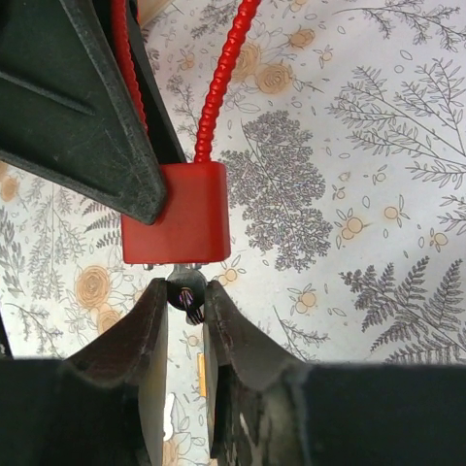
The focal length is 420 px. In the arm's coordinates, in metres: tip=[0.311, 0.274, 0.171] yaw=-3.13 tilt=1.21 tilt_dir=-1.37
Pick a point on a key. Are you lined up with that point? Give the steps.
Key: pixel (186, 281)
Going straight down, the gripper lands at: (299, 325)
Offset right in the picture ≈ 0.006 m (as if seen from straight overhead; perspective puts the point's pixel left of the landing spot)
Offset up in the picture ≈ 0.001 m
Picture right, in the arm's axes = (cos(yaw), sin(yaw)) = (cos(-3.13), sin(-3.13)) = (-1.000, -0.012)
Picture up, in the arm's axes = (-sin(yaw), cos(yaw)) = (0.012, -1.000)
Move = offset right × picture right + offset up × picture up = 0.006 × (-1.000, -0.012) + 0.001 × (0.012, -1.000) = (-0.006, -0.001) m
Target = tip + move = (0.311, 0.274) + (-0.006, -0.001) = (0.305, 0.273) m
Distance to move = √((-0.006)² + (-0.001)²) = 0.006 m
Lined up (within 0.02 m)? 0.006 < 0.02, so yes
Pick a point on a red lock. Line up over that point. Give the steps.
Red lock: pixel (186, 238)
Going straight down, the gripper lands at: (299, 325)
Offset right in the picture ≈ 0.012 m (as if seen from straight overhead; perspective puts the point's pixel left of the landing spot)
Offset up in the picture ≈ 0.012 m
Picture right, in the arm's axes = (cos(yaw), sin(yaw)) = (cos(-3.13), sin(-3.13)) = (-1.000, -0.012)
Picture up, in the arm's axes = (-sin(yaw), cos(yaw)) = (0.012, -1.000)
Move = offset right × picture right + offset up × picture up = 0.012 × (-1.000, -0.012) + 0.012 × (0.012, -1.000) = (-0.012, -0.012) m
Target = tip + move = (0.311, 0.274) + (-0.012, -0.012) = (0.299, 0.262) m
Distance to move = √((-0.012)² + (-0.012)²) = 0.017 m
Lined up to begin with (within 0.02 m)? 0.017 < 0.02, so yes
